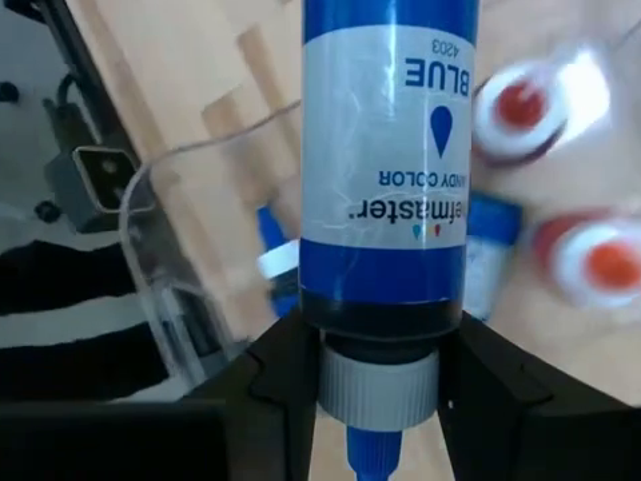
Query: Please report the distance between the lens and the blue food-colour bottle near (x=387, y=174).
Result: 7.2 cm
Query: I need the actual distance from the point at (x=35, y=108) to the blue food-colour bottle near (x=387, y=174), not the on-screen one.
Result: 163.6 cm
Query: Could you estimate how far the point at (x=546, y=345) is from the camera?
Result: 23.4 cm
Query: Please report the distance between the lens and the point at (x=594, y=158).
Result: 21.8 cm
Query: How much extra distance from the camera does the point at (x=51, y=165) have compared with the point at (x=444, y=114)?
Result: 18.1 cm
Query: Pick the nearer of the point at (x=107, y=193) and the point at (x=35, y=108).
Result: the point at (x=107, y=193)
